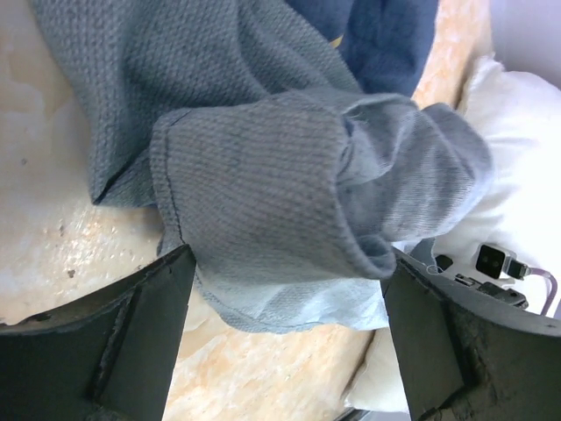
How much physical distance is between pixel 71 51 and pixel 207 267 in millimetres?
96

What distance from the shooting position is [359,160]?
0.11 meters

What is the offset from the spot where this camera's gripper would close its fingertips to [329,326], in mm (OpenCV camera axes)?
(57, 131, 296)

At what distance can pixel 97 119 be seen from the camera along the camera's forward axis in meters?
0.13

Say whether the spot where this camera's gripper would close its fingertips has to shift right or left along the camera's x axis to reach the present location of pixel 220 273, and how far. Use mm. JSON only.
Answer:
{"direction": "left", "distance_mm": 28}

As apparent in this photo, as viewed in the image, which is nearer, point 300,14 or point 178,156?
point 178,156

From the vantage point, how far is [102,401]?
0.254 ft

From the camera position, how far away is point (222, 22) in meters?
0.15

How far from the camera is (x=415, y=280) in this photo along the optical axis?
10.8 centimetres

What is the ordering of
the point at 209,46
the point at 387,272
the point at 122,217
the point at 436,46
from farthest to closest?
the point at 436,46, the point at 122,217, the point at 209,46, the point at 387,272

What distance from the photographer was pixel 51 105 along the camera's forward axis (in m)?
0.13

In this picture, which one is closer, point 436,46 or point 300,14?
point 300,14

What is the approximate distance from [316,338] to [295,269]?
1.110ft

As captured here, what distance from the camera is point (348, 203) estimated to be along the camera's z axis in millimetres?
117

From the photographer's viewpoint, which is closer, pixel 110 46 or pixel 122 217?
pixel 110 46

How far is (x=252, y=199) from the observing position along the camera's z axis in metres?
0.12

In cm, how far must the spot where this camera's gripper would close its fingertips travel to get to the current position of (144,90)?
9.5

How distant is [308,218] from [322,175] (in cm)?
1.4

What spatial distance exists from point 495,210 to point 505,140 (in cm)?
9.7

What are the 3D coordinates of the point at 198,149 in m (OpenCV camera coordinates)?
(-0.032, -0.023, 0.127)

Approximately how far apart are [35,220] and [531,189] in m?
0.55

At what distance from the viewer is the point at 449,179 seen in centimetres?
12.2

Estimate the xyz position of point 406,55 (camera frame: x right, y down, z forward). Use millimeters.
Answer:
(77, -98, 215)

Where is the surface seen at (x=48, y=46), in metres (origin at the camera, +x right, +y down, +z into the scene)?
(-0.088, -0.061, 0.126)

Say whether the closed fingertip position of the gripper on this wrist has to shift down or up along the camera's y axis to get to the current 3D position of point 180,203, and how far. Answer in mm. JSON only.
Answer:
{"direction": "up", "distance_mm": 22}

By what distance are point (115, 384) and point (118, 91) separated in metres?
0.10

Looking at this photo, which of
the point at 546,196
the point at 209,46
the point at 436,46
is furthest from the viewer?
the point at 546,196
